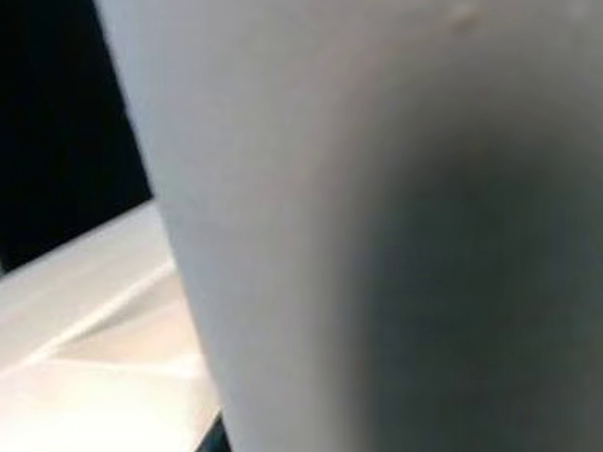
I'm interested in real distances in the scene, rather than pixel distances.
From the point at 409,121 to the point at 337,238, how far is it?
10 millimetres

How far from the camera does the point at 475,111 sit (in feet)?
0.14

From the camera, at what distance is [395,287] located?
0.05 metres

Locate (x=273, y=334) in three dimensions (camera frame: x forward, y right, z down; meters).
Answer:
(0.054, -0.002, 0.009)

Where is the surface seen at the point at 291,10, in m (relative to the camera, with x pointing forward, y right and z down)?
(0.043, -0.001, -0.014)

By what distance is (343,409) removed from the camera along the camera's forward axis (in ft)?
0.17

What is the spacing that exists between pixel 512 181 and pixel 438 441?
0.073ft

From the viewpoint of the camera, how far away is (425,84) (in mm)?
43

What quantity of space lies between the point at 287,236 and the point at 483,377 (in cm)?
1.9

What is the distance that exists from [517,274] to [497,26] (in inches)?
0.68

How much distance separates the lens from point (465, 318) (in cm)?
4.7

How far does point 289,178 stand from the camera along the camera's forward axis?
4.7 centimetres

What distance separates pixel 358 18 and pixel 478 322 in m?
0.02

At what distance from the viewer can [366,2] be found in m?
0.04

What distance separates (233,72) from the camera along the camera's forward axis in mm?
47

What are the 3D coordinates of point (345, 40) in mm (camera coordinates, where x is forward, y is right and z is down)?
(43, 3, -12)

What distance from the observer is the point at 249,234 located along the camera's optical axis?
0.168 ft
